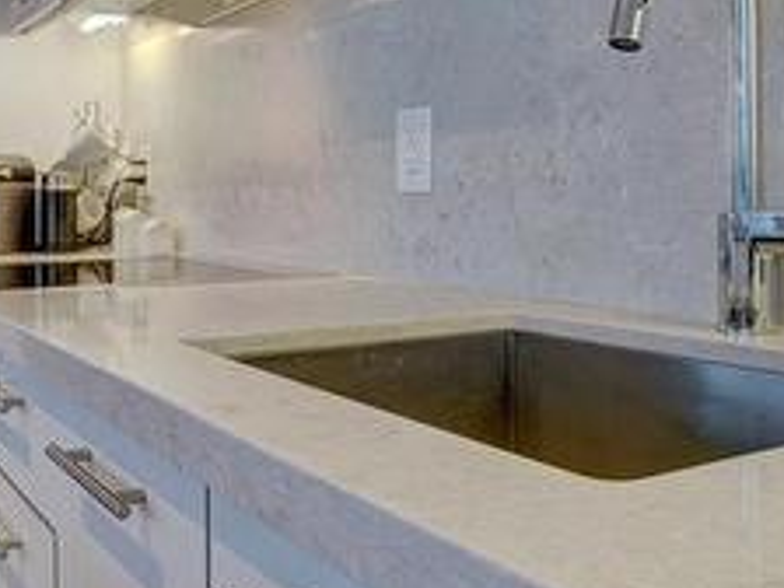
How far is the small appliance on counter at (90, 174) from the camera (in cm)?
235.7
